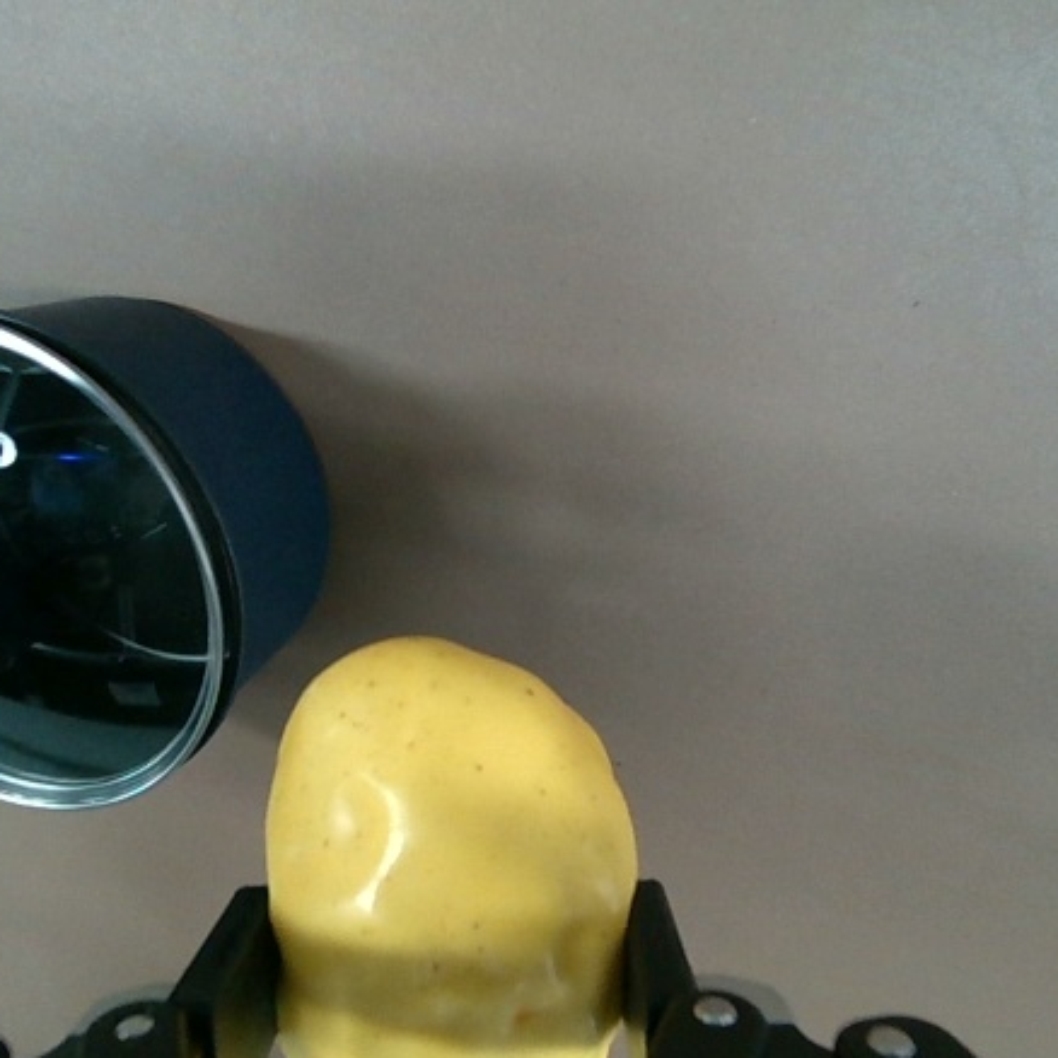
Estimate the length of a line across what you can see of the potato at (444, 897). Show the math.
Physical size ~ 5.3 cm
Endpoints: (269, 897), (631, 897)
Size in the image = 631 - 269 = 362 px
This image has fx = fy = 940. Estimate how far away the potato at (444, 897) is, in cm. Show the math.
Distance from the camera = focal length * physical size / size in the image = 940 * 5.3 / 362 = 13.8 cm
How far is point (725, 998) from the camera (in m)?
0.115
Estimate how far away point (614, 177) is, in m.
0.292
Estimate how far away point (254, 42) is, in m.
0.303
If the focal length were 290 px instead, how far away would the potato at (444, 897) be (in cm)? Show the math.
Distance from the camera = focal length * physical size / size in the image = 290 * 5.3 / 362 = 4.2 cm
